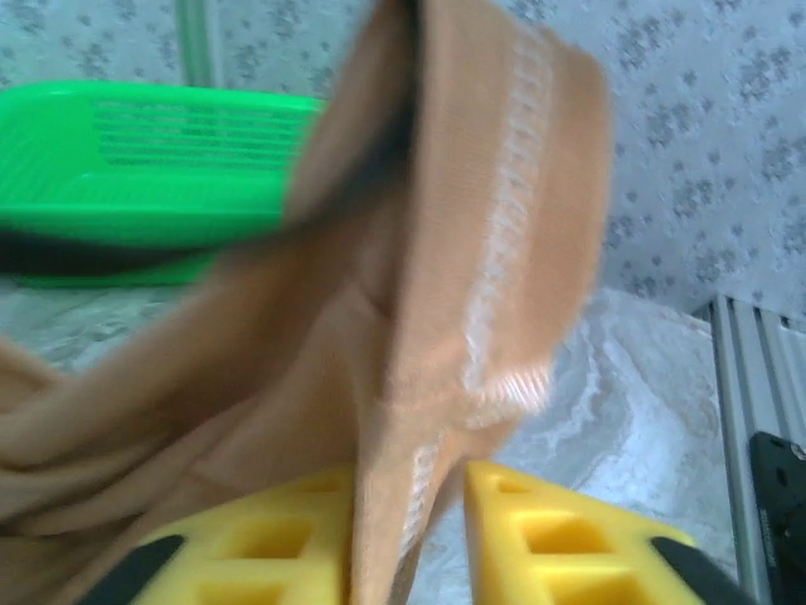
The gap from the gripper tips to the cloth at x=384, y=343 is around 4.3 centimeters.
